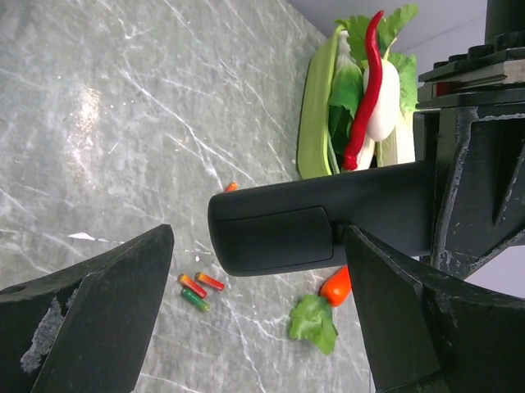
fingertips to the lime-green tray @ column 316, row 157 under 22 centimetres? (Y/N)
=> N
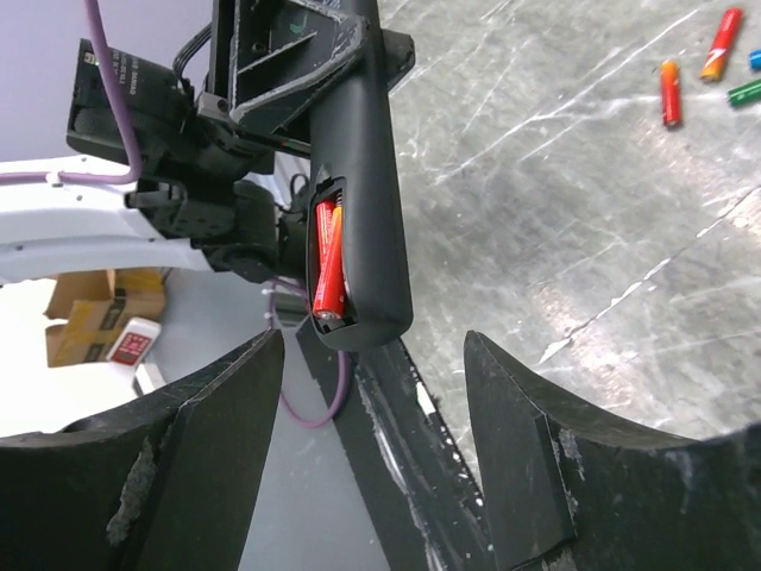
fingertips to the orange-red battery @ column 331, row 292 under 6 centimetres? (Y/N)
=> Y
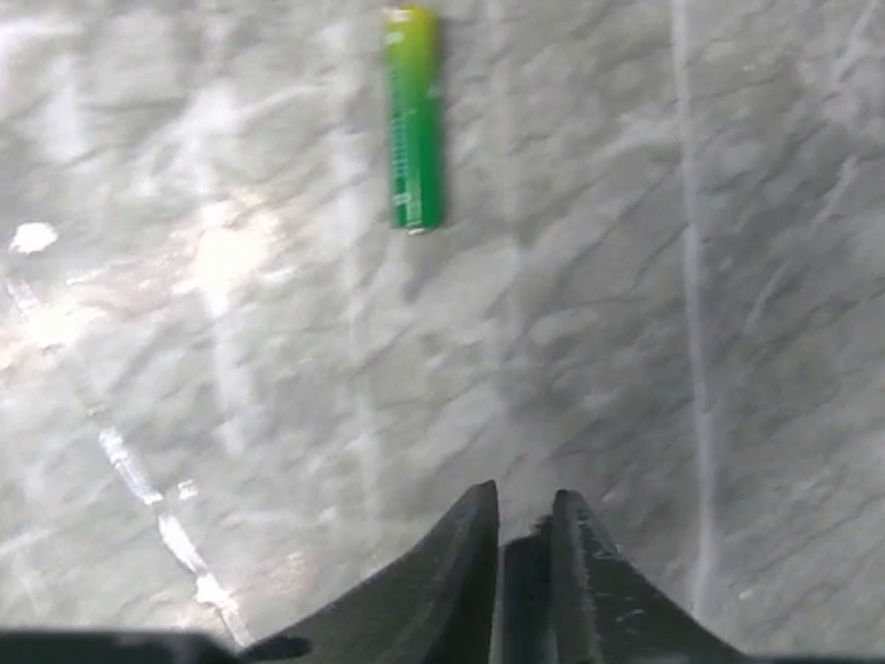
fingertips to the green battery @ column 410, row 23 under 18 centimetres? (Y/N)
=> Y
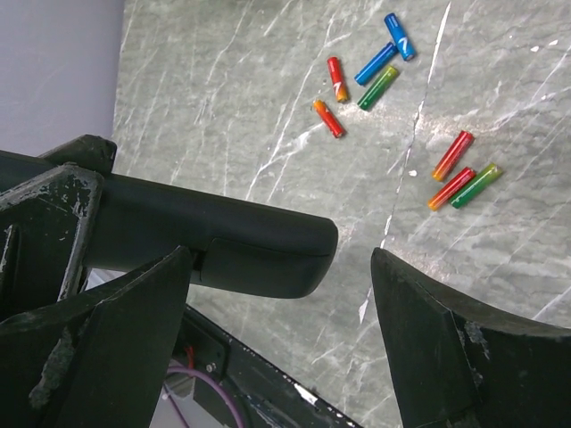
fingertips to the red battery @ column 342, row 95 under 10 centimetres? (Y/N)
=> N
